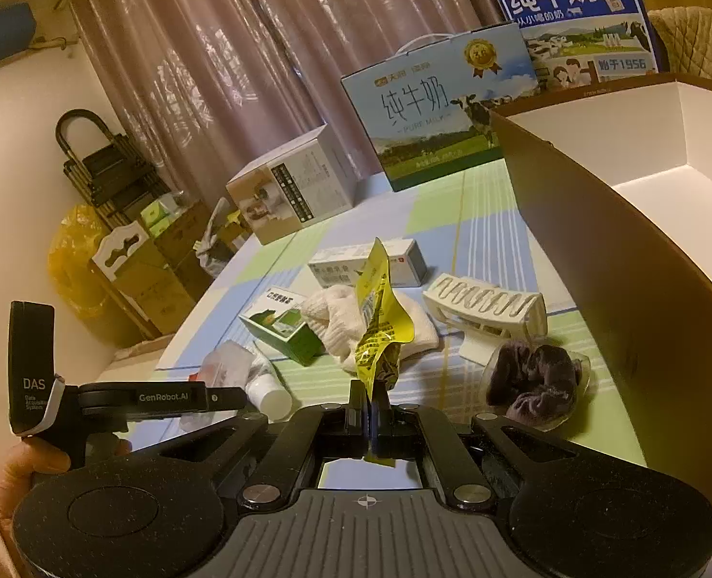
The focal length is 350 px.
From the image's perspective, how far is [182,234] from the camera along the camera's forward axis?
117.1 cm

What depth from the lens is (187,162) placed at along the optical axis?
1.629 m

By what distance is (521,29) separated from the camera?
40.2 cm

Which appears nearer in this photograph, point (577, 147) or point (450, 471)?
point (450, 471)

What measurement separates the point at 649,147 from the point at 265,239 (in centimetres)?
59.2

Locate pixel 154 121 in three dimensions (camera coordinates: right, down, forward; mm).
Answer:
(-1053, -886, 1524)

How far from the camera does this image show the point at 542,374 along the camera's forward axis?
16.4 centimetres

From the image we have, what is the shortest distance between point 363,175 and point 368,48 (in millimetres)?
544

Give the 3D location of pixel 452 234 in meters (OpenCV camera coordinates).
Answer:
(0.105, -0.060, 0.381)

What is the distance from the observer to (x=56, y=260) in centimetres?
112.3

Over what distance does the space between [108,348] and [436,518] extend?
1.834 meters

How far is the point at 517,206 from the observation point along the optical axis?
1.203 ft

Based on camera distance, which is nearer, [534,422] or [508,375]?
[534,422]

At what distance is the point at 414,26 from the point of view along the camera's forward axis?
3.571 ft

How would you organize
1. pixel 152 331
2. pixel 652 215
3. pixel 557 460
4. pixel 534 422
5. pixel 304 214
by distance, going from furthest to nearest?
1. pixel 152 331
2. pixel 304 214
3. pixel 652 215
4. pixel 534 422
5. pixel 557 460

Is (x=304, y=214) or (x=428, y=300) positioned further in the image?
(x=304, y=214)

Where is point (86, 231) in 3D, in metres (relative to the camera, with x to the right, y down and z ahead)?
(-1.149, -0.259, 1.211)

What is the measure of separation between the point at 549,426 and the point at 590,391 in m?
0.043

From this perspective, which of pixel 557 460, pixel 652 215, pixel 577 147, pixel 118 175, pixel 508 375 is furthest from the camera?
pixel 118 175

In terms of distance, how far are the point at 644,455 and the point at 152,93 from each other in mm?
2055

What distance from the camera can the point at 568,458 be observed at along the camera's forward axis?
59 millimetres

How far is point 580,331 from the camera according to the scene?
0.683ft

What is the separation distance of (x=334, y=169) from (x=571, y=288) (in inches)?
16.29
